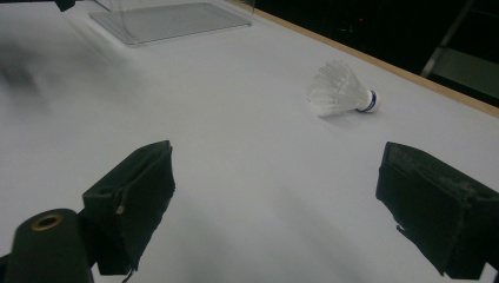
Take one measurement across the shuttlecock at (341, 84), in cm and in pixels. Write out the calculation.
True span: about 5.5 cm
Edges: (340, 61), (344, 112)
Span in pixels = sqrt((344 - 340)^2 + (112 - 61)^2) = 51 px
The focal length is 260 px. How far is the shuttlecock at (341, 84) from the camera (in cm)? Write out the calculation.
Distance = focal length * true span / span in pixels = 260 * 5.5 / 51 = 28.0 cm
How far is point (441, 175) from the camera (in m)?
0.067
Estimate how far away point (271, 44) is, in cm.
43.8
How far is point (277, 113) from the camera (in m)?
0.284
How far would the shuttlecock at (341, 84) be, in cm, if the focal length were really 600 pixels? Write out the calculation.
Distance = focal length * true span / span in pixels = 600 * 5.5 / 51 = 64.7 cm
